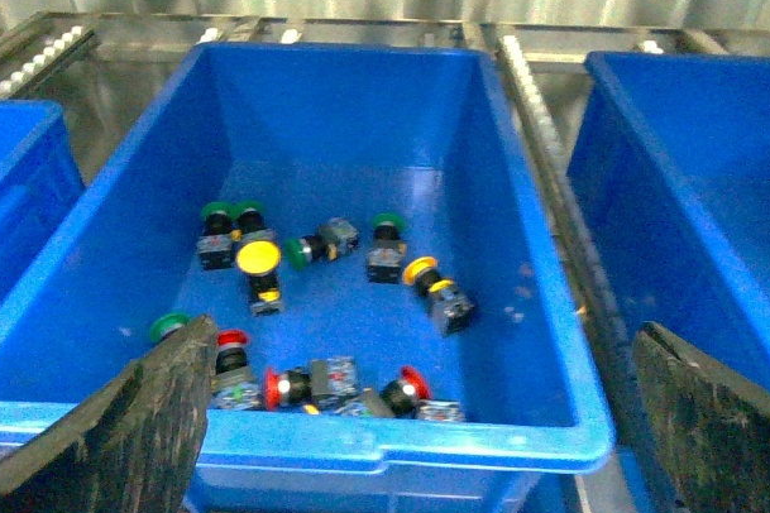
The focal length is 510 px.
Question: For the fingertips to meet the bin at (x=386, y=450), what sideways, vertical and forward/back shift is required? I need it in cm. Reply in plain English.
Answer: In gripper coordinates, the offset from the fingertips to the bin at (x=386, y=450) is 0.2cm to the left, 14.1cm down and 7.3cm forward.

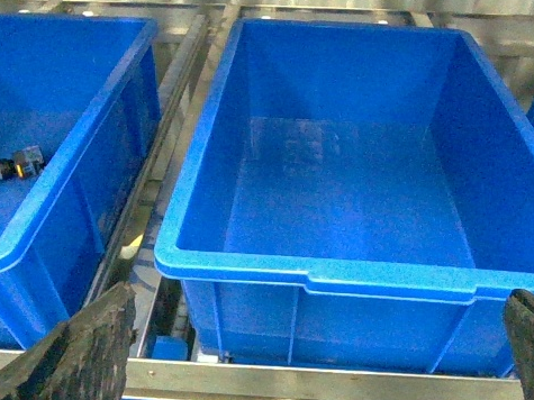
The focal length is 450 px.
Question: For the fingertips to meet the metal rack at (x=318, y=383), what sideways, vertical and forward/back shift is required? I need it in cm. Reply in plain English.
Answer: In gripper coordinates, the offset from the fingertips to the metal rack at (x=318, y=383) is 3.5cm to the right, 28.4cm down and 19.4cm forward.

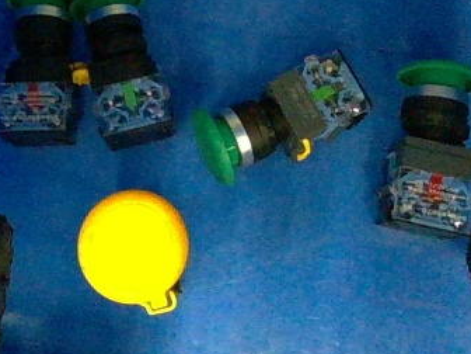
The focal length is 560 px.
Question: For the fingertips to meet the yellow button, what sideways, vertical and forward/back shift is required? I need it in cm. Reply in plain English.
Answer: In gripper coordinates, the offset from the fingertips to the yellow button is 2.6cm to the left, 6.7cm down and 6.4cm forward.

